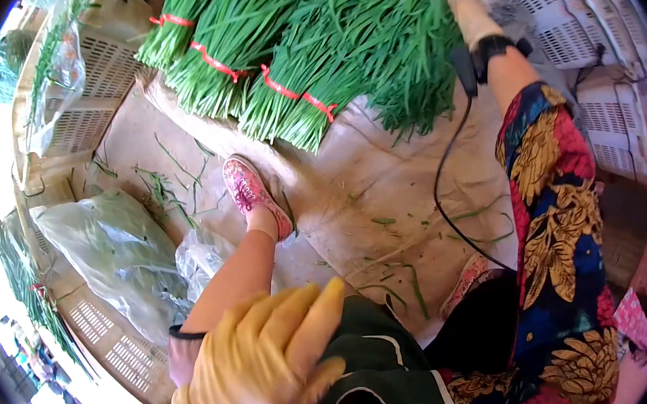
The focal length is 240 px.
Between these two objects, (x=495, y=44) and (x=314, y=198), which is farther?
(x=314, y=198)

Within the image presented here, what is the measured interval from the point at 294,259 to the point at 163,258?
1.239 ft

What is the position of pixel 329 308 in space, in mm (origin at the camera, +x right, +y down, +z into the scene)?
(4, 67, 141)

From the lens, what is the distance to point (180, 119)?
549mm

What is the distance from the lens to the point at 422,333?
26.99 inches

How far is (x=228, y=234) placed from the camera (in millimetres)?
641

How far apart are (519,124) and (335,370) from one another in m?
0.262

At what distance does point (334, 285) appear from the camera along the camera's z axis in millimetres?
158

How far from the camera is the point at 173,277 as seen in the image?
590 millimetres

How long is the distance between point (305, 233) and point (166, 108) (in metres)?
0.525

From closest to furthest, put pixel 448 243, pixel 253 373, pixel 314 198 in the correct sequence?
pixel 253 373 < pixel 314 198 < pixel 448 243

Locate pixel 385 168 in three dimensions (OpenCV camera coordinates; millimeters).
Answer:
(150, -82, 573)

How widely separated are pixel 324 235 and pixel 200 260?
300 millimetres

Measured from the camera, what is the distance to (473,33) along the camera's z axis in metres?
0.206

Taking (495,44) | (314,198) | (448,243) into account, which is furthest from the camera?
(448,243)

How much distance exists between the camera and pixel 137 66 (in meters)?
0.474

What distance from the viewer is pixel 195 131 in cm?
56.4

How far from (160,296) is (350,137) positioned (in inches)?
27.47

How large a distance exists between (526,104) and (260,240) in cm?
46.1

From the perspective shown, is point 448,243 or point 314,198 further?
point 448,243

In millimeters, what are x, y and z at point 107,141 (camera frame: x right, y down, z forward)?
(-795, -222, 602)

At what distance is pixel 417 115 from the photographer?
1.708 feet

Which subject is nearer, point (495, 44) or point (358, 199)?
point (495, 44)
